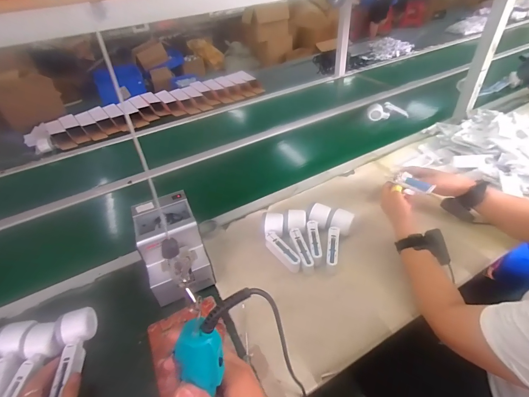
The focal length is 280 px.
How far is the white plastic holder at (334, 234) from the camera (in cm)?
64.8
